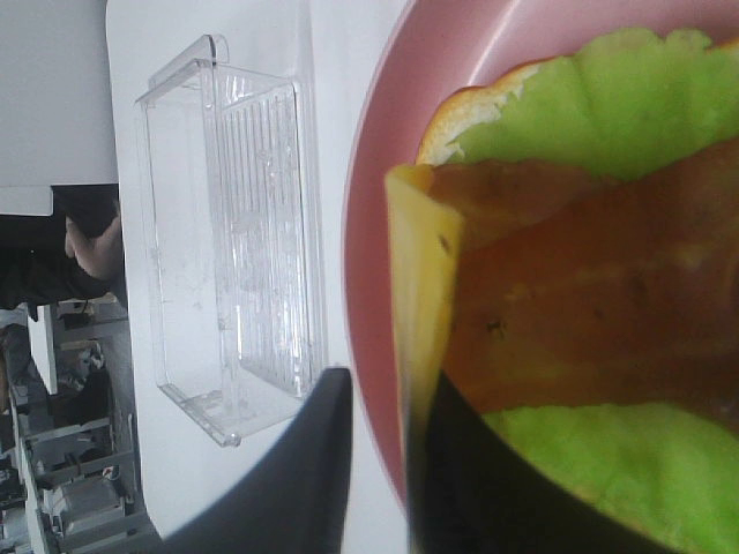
[request] How far does the camera sit from the spot at 249,24? Use centimeters. Answer in a sentence.
[reply] It's roughly 33 centimetres from the lens.
[request] Give an estimate of the distance between the spot at 95,376 and the spot at 382,478. Use centimeters. Answer in a sentence.
[reply] It's about 373 centimetres.
[request] whats closer to the camera the spot at 382,478 or the spot at 654,358
Answer in a sentence.
[reply] It looks like the spot at 654,358 is nearer.
[request] Need depth of the spot at 719,268 from the camera. Use centimeters. Answer in a sentence.
[reply] I'd say 10 centimetres.
[request] Tell me how far into the scene the spot at 565,425 sits, measured from the camera. Use centimeters. Tell me briefly.
[reply] Looks like 14 centimetres.
